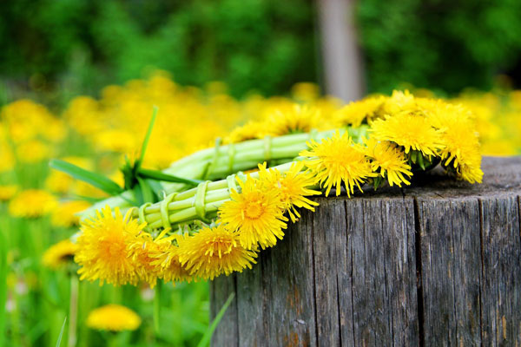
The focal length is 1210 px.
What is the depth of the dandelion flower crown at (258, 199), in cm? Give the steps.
Edges: (80, 213), (482, 156)
Physical span ≈ 24.0 cm
Span in the image = √((482 - 80)² + (213 - 156)²) = 406 px
Distance = focal length × physical span / span in the image = 1210 × 24.0 / 406 = 71.5 cm
